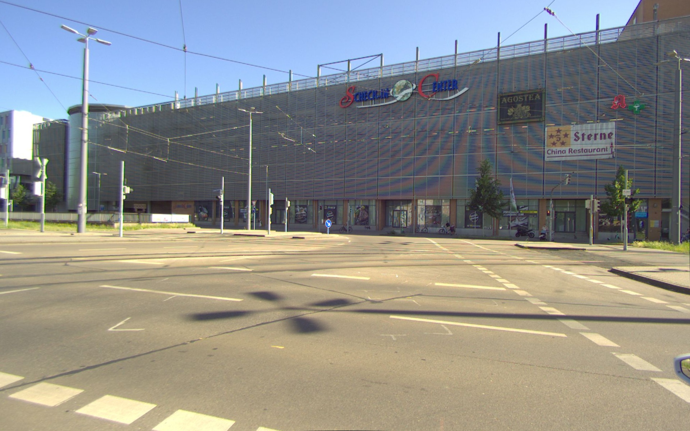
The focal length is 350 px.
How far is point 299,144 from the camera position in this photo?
2252 inches

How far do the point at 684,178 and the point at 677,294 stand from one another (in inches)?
1765

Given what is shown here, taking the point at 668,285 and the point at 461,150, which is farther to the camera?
the point at 461,150

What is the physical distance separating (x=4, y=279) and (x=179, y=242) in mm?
9833

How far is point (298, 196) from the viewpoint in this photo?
57406 millimetres

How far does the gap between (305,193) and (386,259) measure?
153 feet

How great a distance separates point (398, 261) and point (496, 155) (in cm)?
3969

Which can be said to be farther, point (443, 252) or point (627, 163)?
point (627, 163)

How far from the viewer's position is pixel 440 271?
9306mm

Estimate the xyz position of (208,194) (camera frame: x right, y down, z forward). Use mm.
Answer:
(-25732, -4183, 65580)

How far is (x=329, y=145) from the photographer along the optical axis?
55.6m

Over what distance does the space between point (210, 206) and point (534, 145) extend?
53.6 meters

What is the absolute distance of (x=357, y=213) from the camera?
53774 millimetres

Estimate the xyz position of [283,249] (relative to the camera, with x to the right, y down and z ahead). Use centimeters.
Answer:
(-260, 122, 1435)

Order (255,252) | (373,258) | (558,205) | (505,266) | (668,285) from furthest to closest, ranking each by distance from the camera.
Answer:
(558,205) > (255,252) > (373,258) > (505,266) > (668,285)

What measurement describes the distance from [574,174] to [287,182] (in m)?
40.5

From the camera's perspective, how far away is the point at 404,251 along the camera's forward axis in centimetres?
1491

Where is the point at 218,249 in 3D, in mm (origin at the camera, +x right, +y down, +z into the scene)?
(-5012, 1187, 13728)

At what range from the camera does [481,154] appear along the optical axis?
4641 cm

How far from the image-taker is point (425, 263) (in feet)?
35.6

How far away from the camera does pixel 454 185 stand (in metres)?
47.5

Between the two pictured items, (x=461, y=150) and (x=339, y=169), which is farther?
(x=339, y=169)

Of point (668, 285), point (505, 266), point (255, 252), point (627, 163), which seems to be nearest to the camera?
point (668, 285)
